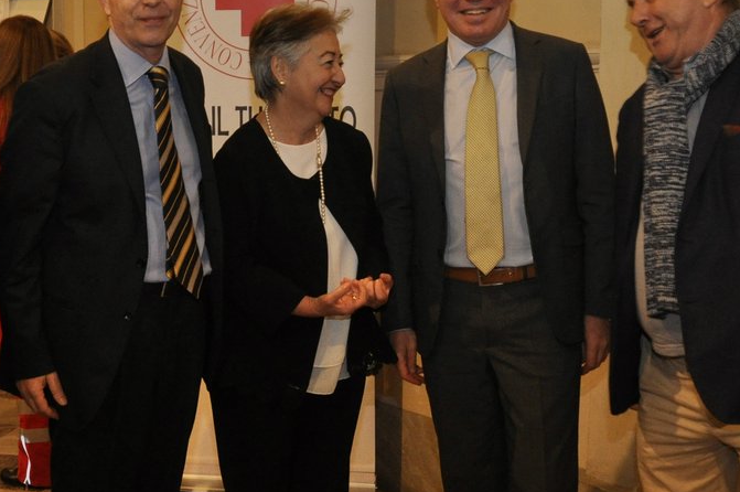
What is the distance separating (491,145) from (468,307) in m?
0.35

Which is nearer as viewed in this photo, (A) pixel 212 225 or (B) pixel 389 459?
(A) pixel 212 225

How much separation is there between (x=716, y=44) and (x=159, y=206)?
113 cm

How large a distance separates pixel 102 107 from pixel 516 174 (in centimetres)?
88

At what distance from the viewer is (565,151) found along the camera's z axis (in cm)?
266

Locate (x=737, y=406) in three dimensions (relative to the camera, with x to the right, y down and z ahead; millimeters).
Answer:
(685, 303, 2410)

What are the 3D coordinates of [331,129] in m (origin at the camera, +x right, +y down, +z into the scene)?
(-0.09, -0.25, 2.71)

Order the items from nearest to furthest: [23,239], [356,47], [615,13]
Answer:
[23,239] < [615,13] < [356,47]

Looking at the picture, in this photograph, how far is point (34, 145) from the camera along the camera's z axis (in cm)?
235

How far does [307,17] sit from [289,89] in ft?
0.51

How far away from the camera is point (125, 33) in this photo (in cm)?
250

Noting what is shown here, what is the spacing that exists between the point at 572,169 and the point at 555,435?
1.84 ft

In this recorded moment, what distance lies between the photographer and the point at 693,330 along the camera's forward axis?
2448mm

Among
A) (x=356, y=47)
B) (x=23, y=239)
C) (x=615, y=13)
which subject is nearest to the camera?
(x=23, y=239)

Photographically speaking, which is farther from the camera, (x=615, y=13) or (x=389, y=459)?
(x=389, y=459)

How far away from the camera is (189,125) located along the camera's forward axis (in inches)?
103

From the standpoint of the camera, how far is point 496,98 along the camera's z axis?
2706mm

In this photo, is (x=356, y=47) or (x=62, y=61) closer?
(x=62, y=61)

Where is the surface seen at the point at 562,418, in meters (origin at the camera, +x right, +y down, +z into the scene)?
(0.40, 0.37, 2.67)

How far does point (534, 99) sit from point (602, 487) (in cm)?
133

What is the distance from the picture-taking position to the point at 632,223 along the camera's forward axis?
8.65 feet

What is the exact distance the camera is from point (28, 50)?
13.6 ft

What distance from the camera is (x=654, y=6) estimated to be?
8.16 feet
